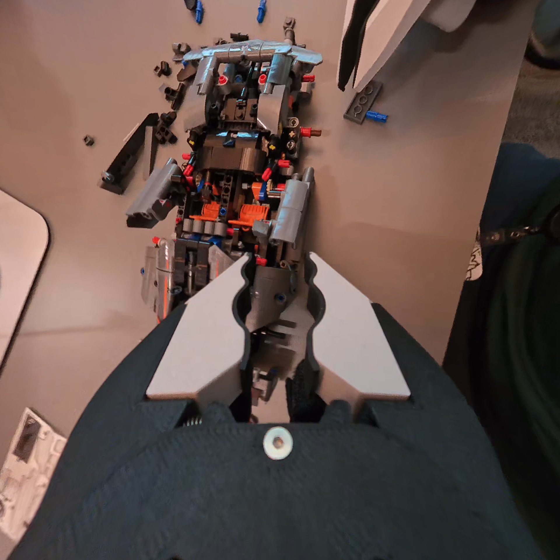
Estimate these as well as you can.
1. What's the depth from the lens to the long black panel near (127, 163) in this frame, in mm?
228 millimeters from the camera.
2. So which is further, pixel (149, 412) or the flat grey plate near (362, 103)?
The flat grey plate near (362, 103), I'd say.
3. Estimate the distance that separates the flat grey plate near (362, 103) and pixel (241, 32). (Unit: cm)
Looks like 13.1 centimeters.
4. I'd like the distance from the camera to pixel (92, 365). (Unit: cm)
About 24.8 centimeters from the camera.
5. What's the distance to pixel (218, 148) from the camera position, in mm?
171 millimeters.
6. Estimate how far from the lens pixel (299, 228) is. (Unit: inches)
About 6.1 inches.
